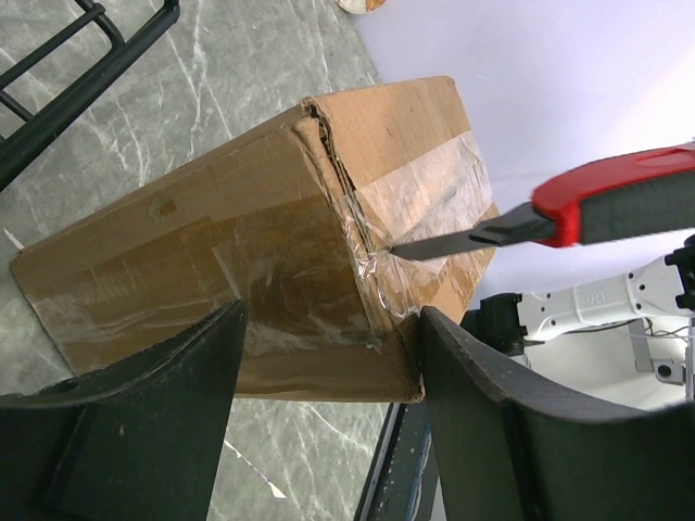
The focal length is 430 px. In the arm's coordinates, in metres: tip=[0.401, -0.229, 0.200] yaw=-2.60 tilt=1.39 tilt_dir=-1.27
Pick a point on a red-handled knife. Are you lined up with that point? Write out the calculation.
Red-handled knife: at (608, 195)
Where the gripper would land if lowered vertically: (329, 313)
Offset right in the picture ≈ 0.003 m
Offset up in the picture ≈ 0.017 m
Picture right, in the arm's axes = (cos(yaw), sin(yaw)) = (cos(-2.60), sin(-2.60)) = (-0.857, -0.516)
Picture up, in the arm's axes = (-sin(yaw), cos(yaw)) = (0.516, -0.857)
Move = offset right · picture right + offset up · picture up = 0.003 · (-0.857, -0.516) + 0.017 · (0.516, -0.857) = (0.006, -0.016) m
New position = tip + move = (0.401, -0.229) + (0.006, -0.016) = (0.407, -0.245) m
Length of the move = √(0.006² + (-0.016)²) = 0.017 m
Lined up (within 0.02 m)? 0.017 < 0.02, so yes
